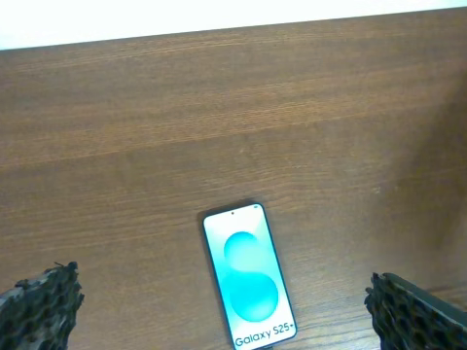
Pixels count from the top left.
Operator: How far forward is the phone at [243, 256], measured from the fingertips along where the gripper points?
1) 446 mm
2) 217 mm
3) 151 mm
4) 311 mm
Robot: 2
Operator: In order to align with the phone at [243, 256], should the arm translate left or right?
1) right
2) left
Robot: 1
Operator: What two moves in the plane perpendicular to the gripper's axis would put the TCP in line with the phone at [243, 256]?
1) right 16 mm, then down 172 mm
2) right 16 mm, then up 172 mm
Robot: 1
